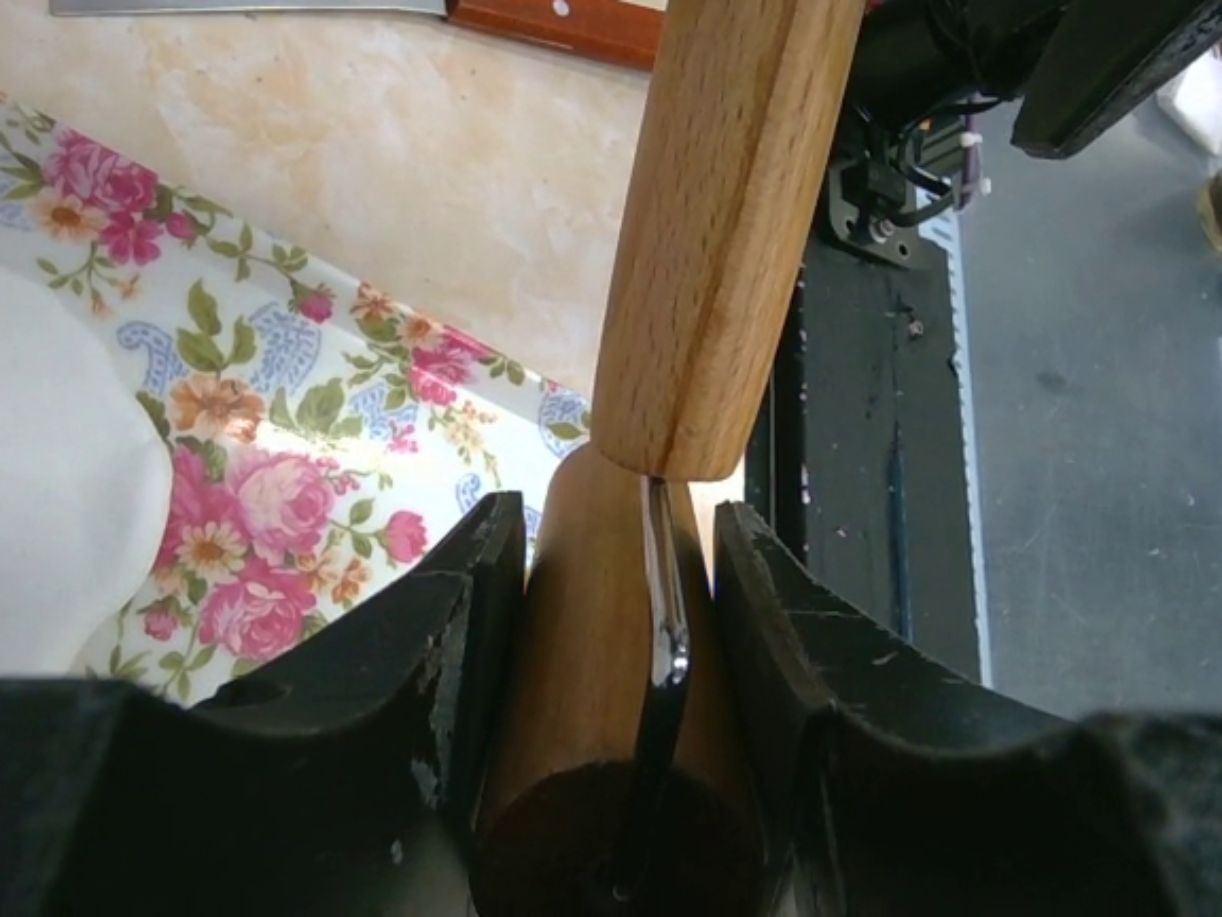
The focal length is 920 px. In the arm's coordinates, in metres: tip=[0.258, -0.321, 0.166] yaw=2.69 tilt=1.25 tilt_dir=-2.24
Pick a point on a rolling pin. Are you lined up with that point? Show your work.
Rolling pin: at (616, 822)
Where the gripper would land if lowered vertically: (615, 526)
Offset right in the image ≈ -0.029 m
Offset up in the image ≈ -0.039 m
Image right, in the arm's axes = (cos(yaw), sin(yaw)) = (cos(2.69), sin(2.69)) = (-0.900, 0.436)
Image up, in the arm's axes = (-sin(yaw), cos(yaw)) = (-0.436, -0.900)
Move = offset right · image right + offset up · image up = -0.029 · (-0.900, 0.436) + (-0.039) · (-0.436, -0.900) = (0.043, 0.022) m
Target = tip + move = (0.258, -0.321) + (0.043, 0.022) = (0.301, -0.299) m
Length of the move = √(0.043² + 0.022²) = 0.048 m
Lined up (within 0.02 m)? 0.048 ≥ 0.02, so no
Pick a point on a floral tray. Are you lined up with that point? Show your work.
Floral tray: at (346, 419)
Where the gripper would land if lowered vertically: (615, 526)
Offset right in the image ≈ -0.003 m
Offset up in the image ≈ 0.056 m
Image right, in the arm's axes = (cos(yaw), sin(yaw)) = (cos(2.69), sin(2.69)) = (-0.900, 0.436)
Image up, in the arm's axes = (-sin(yaw), cos(yaw)) = (-0.436, -0.900)
Move = offset right · image right + offset up · image up = -0.003 · (-0.900, 0.436) + 0.056 · (-0.436, -0.900) = (-0.022, -0.052) m
Target = tip + move = (0.258, -0.321) + (-0.022, -0.052) = (0.236, -0.373) m
Length of the move = √((-0.022)² + (-0.052)²) = 0.056 m
Lined up (within 0.02 m)? 0.056 ≥ 0.02, so no
